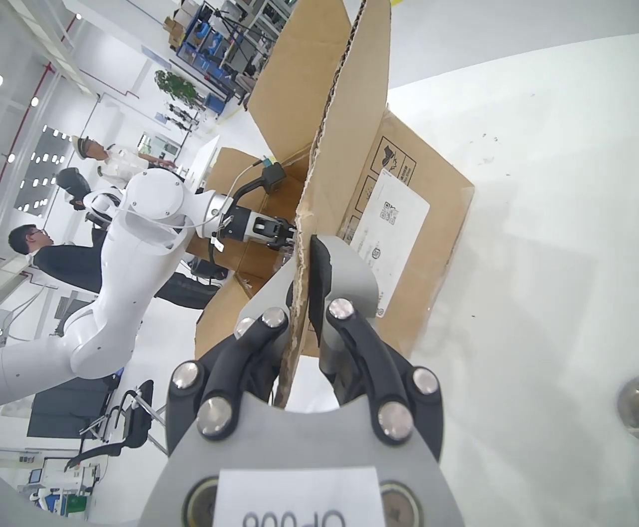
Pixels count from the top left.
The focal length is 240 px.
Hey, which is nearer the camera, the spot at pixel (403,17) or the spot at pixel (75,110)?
The spot at pixel (403,17).
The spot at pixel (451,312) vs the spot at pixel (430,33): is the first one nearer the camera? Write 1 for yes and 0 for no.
1
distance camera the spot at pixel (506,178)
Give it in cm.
Roughly 29.4 cm.
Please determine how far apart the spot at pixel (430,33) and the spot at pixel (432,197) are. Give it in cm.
Roughly 186.7 cm.
